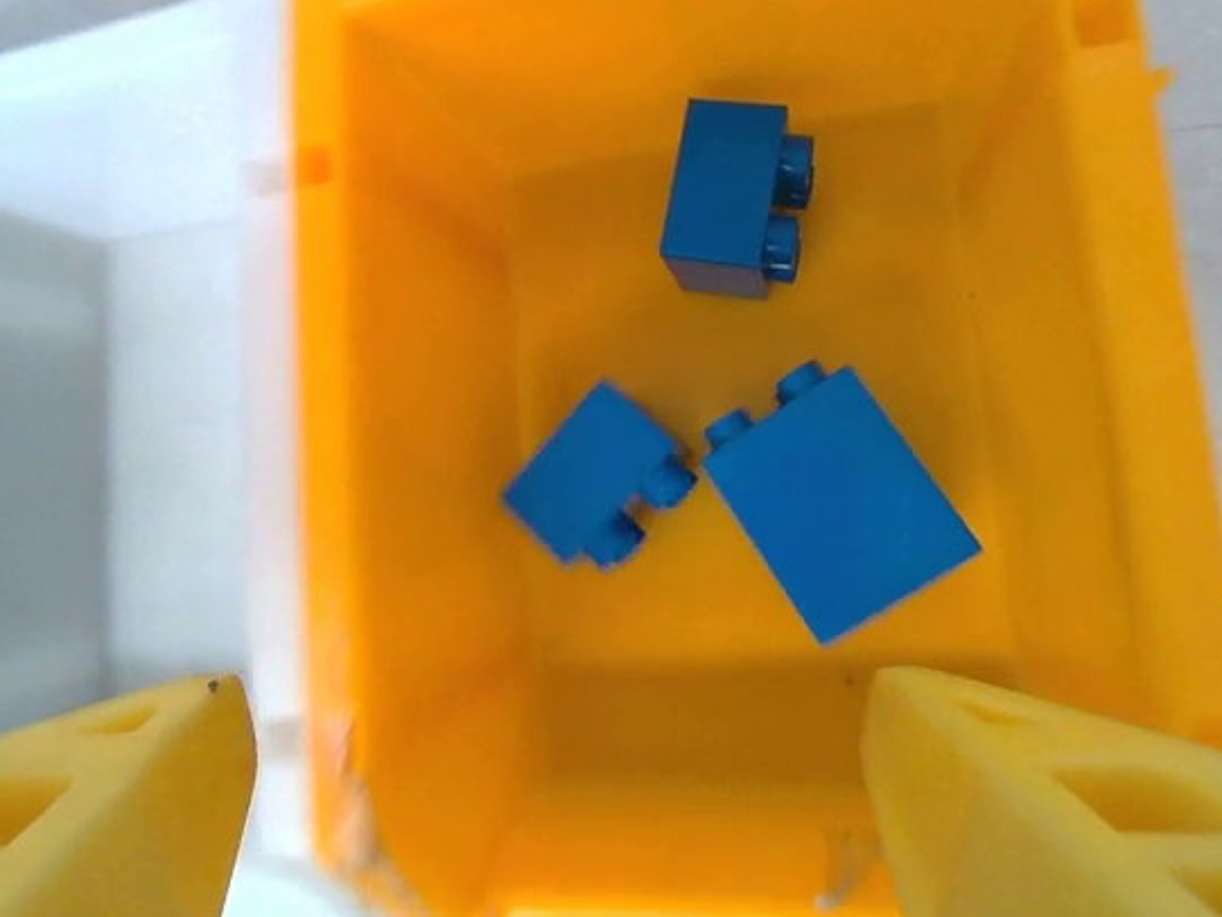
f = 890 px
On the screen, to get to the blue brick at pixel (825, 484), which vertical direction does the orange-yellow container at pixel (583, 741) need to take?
up
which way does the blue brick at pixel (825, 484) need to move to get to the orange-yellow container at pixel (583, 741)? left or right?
left
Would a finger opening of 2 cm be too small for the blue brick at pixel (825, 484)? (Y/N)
Y
